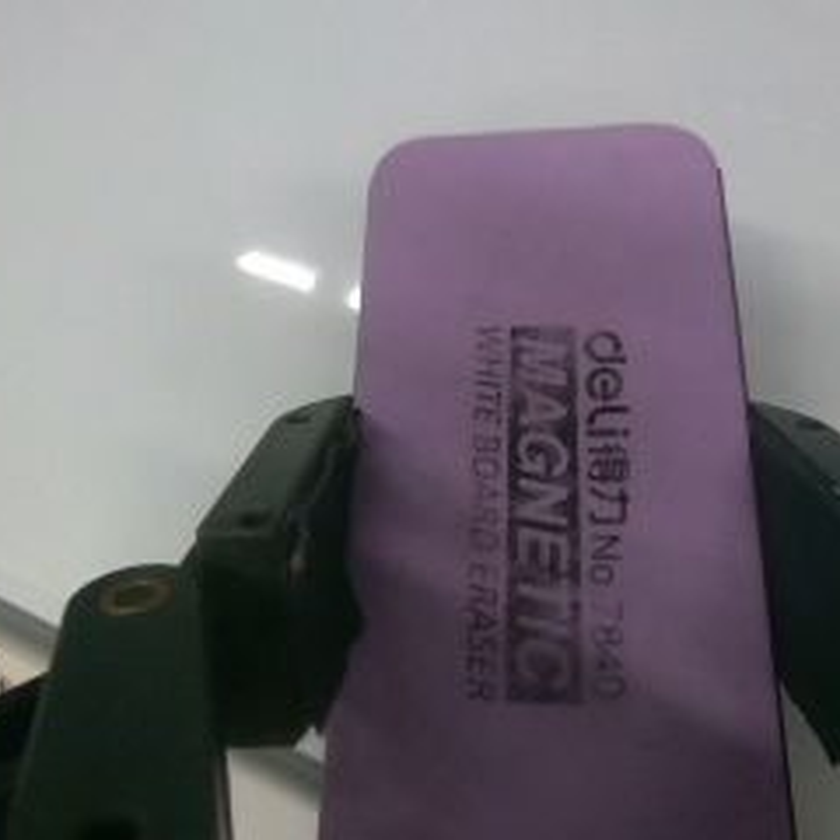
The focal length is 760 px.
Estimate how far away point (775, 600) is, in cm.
8.2
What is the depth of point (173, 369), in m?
0.15
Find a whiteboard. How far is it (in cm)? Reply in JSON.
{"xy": [19, 358], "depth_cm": 15.8}
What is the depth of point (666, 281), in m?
0.09
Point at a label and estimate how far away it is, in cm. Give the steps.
Location: (554, 425)
Opposite edges: (549, 327), (549, 701)
Span in the image = 701 - 327 = 374 px
Real span ~ 4.1 cm
Depth = focal length * real span / span in the image = 760 * 4.1 / 374 = 8.3 cm
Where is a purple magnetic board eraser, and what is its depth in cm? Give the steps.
Location: (554, 712)
Opposite edges: (355, 483), (750, 483)
Span in the image = 750 - 355 = 395 px
Real span ~ 4.4 cm
Depth = focal length * real span / span in the image = 760 * 4.4 / 395 = 8.5 cm
